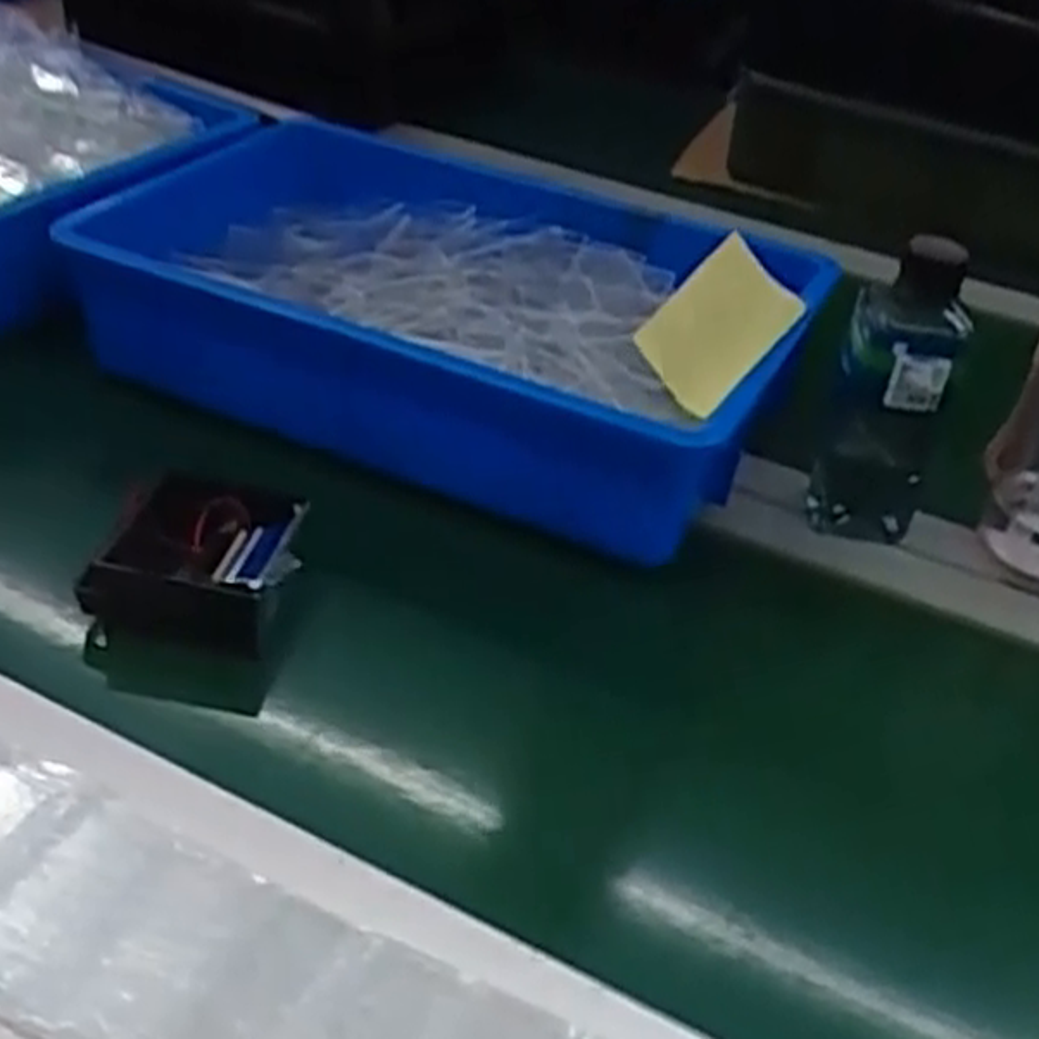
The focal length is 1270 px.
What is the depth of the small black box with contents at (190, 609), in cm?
62.7
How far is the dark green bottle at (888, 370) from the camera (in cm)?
68.9
